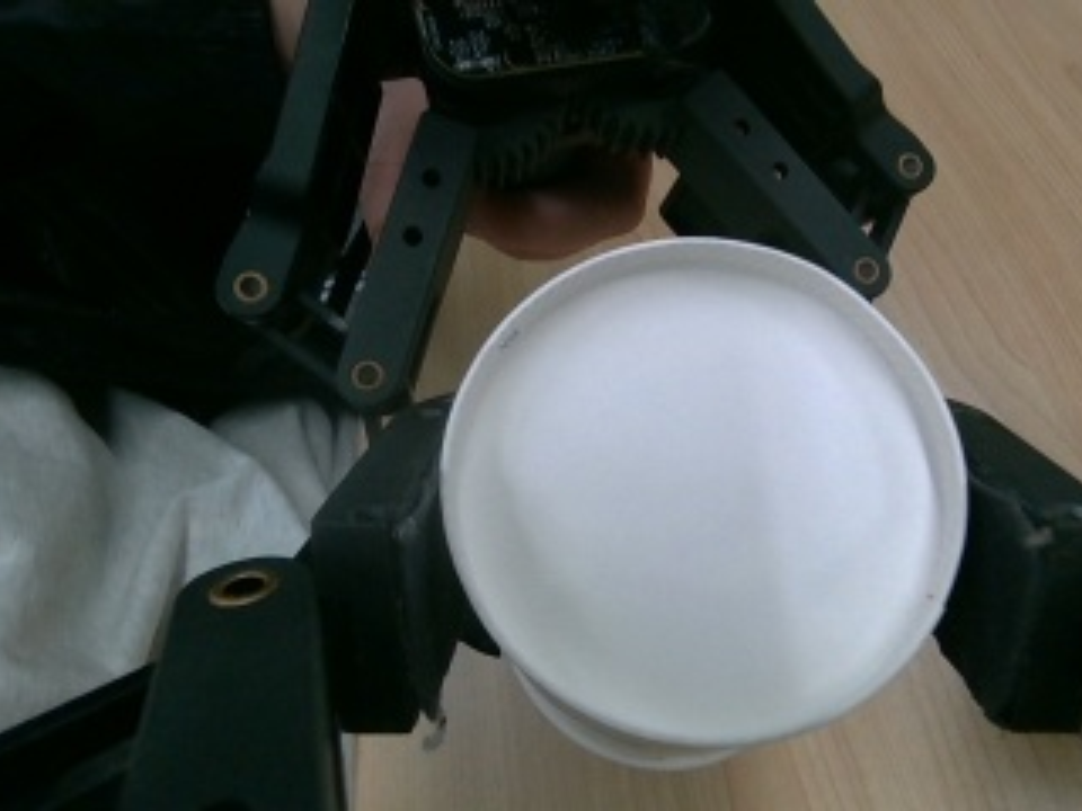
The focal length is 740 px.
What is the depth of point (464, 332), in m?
0.328
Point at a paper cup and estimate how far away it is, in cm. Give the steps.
Pixel: (701, 461)
Endpoints: (485, 624), (920, 363)
Apparent size = √((920 - 485)² + (624 - 363)²) = 507 px
True size ≈ 5.4 cm
Depth = focal length × true size / apparent size = 740 × 5.4 / 507 = 7.9 cm
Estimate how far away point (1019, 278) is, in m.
0.284
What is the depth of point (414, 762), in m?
0.235
